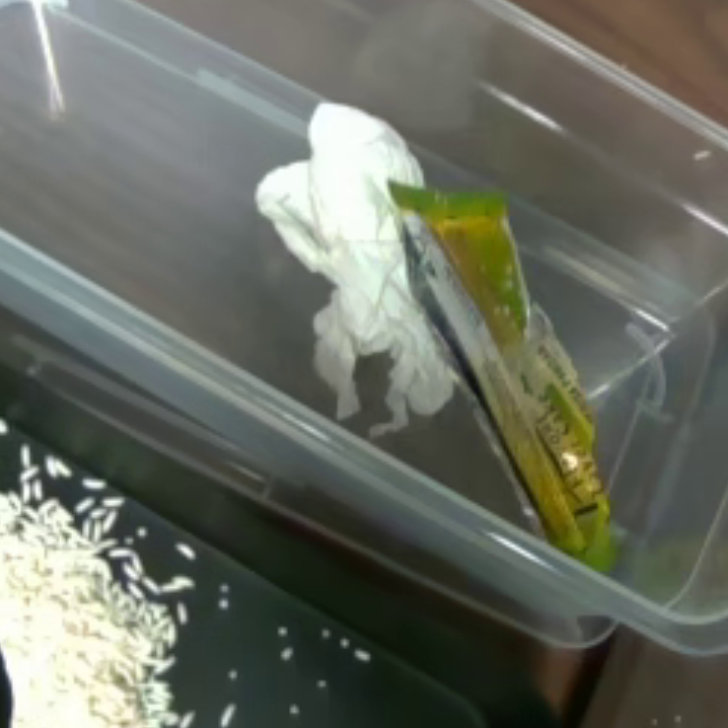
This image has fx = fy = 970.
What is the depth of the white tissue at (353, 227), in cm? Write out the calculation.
True size ≈ 10.3 cm
Edges: (314, 116), (418, 412)
Size in pixels = sqrt((418 - 314)^2 + (412 - 116)^2) = 314 px
Depth = focal length * true size / size in pixels = 970 * 10.3 / 314 = 31.8 cm
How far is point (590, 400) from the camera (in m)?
0.343
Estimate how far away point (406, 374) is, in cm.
31.2
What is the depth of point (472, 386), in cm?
30.0
